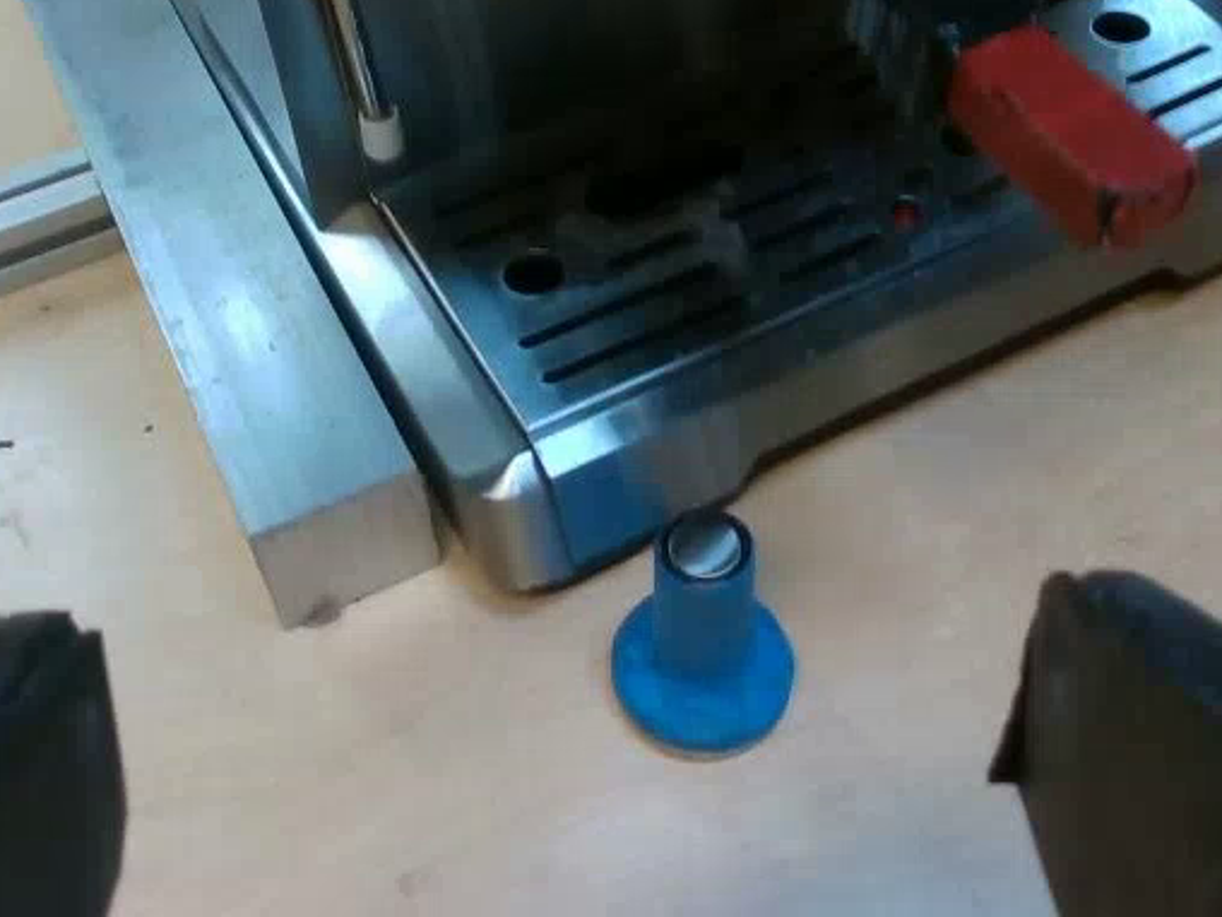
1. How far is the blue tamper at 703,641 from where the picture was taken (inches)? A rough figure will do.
15in.
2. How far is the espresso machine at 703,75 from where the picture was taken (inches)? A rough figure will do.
20in.
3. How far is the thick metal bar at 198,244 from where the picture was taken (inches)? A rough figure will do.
19in.
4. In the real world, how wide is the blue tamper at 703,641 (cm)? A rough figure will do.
5cm.
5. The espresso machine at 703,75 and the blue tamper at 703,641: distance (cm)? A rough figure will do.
21cm.
